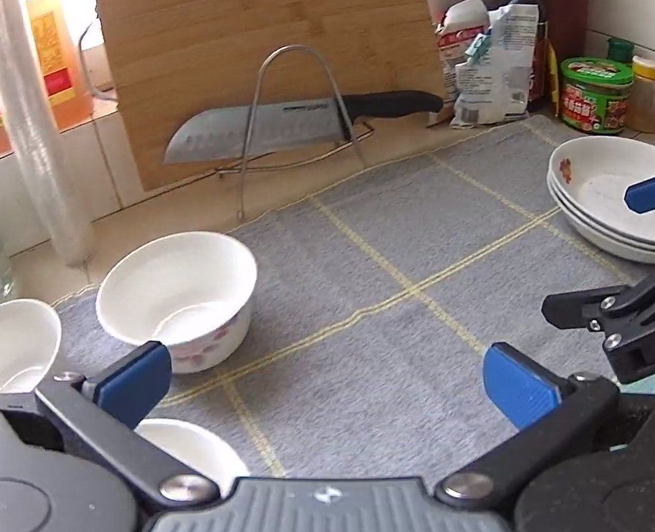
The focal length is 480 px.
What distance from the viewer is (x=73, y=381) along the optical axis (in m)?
0.10

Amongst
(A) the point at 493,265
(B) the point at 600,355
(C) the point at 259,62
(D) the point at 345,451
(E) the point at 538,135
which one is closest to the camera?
(D) the point at 345,451

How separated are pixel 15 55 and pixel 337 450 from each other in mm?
380

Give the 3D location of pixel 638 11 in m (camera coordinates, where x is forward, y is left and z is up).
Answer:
(0.509, -0.448, 0.354)

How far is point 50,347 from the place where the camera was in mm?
308

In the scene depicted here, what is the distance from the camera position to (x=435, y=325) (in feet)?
1.09

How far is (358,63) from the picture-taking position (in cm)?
46.7

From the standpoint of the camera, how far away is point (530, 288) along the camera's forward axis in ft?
1.15

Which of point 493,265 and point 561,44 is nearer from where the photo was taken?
point 493,265

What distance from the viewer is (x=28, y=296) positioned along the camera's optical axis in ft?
1.29

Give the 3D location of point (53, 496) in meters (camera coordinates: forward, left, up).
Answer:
(0.054, 0.038, -0.033)

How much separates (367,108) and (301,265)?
0.599 ft

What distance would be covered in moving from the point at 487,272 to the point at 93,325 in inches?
12.51

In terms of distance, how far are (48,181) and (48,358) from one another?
16.3 cm

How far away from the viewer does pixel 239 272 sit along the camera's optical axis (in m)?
0.33

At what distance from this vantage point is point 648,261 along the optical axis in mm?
330

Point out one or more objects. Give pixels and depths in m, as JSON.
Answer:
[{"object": "grey checked mat", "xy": [366, 277], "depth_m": 0.378}]
